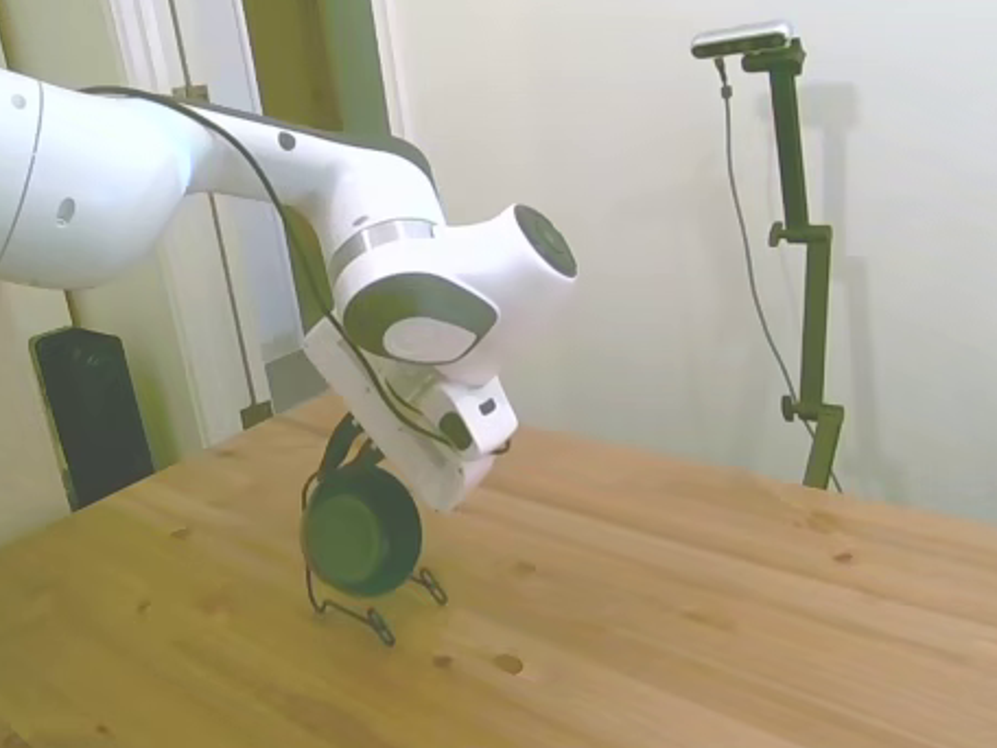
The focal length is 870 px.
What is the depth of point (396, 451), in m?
0.74
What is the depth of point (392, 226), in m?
0.59
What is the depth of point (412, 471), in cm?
73.7
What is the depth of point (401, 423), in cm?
73.3
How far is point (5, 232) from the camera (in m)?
0.42
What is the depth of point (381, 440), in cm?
74.9
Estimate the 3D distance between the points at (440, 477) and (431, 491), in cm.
1.7
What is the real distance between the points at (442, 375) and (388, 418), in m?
0.10
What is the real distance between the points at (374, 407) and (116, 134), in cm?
35.8
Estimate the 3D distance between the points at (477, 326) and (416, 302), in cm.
5.5
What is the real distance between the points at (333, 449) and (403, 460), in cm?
8.6
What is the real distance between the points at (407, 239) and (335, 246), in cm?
5.7
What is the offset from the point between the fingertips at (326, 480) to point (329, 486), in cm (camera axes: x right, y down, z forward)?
0.5, 0.3, -1.5
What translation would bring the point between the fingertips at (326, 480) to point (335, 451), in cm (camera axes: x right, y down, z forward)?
1.3, -3.3, -3.0
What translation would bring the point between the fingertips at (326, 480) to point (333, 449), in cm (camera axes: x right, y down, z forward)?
1.1, -3.4, -2.9
